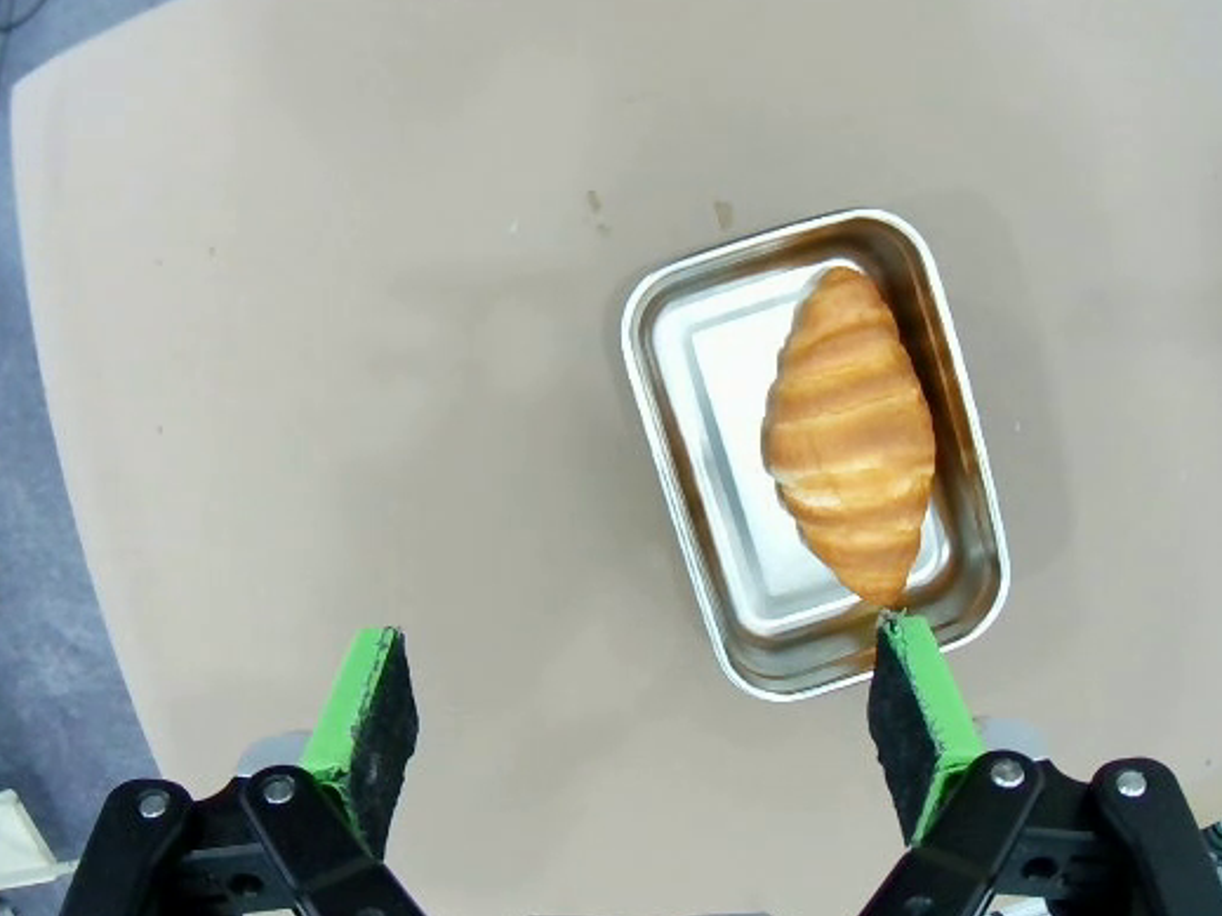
Query: narrower than 0.1 m, the bread at 846,434? True or false?
Result: True
Query: From the camera, how far is the container at 705,326 in metres?
Result: Looks like 0.369 m.
Query: How long is the bread at 846,434 at its longest point in metres?
Result: 0.136 m, roughly.
Query: Based on this photo, what's the distance between the bread at 846,434 and the container at 705,326 in metres?
Result: Just about 0.080 m.
Query: How far does the camera sit from the bread at 846,434 in metres?
Result: About 0.331 m from the camera.
